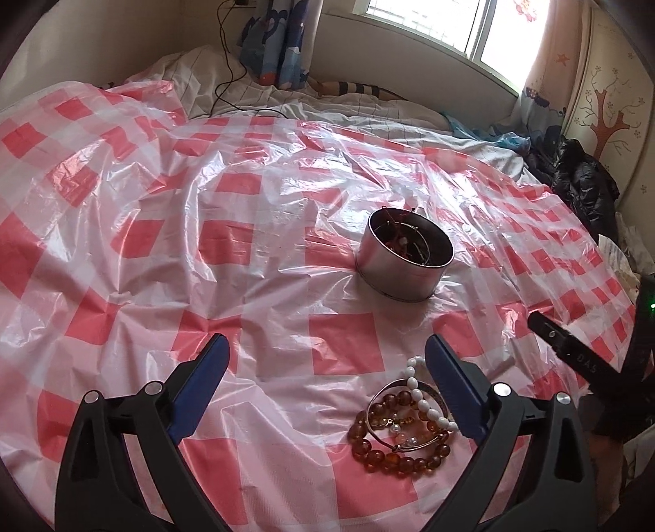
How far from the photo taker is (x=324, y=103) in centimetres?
73.7

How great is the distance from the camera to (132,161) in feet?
0.788

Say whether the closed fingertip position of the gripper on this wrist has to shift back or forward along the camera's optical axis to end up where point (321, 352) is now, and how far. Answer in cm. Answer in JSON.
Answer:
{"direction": "forward", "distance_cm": 5.6}

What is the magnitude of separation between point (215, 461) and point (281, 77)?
0.965 metres

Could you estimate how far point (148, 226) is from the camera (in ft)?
0.754

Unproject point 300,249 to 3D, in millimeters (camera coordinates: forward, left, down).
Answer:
(257, 25, -18)

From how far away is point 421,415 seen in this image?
0.499 ft

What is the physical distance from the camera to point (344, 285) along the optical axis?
0.238 m

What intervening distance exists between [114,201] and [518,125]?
164.5 cm

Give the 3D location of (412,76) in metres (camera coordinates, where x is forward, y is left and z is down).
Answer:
(0.859, -0.396, -0.869)

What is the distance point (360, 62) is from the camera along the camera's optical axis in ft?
2.653

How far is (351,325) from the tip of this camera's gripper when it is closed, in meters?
0.083

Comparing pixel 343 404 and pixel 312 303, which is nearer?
pixel 343 404

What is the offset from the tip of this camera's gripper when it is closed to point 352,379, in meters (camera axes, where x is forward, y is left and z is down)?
(0.044, -0.021, 0.050)

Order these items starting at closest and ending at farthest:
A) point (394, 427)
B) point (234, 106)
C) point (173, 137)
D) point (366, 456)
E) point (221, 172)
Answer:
1. point (366, 456)
2. point (394, 427)
3. point (221, 172)
4. point (173, 137)
5. point (234, 106)

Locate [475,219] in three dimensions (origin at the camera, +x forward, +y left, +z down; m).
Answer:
(0.389, -0.268, -0.084)

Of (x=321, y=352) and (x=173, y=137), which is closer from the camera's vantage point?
(x=321, y=352)

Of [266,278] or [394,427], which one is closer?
[394,427]

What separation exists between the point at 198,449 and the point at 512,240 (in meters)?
0.525

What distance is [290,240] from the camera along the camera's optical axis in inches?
10.29

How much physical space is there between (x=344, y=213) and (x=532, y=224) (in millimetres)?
529

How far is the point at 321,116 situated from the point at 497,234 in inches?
22.72

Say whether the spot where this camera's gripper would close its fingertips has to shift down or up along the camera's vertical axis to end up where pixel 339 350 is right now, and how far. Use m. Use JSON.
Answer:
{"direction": "down", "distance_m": 0.031}

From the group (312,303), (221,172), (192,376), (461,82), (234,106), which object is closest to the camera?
(192,376)

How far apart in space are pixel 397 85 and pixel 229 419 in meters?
1.248

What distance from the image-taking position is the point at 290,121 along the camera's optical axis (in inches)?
21.29

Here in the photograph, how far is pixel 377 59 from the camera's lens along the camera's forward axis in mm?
802
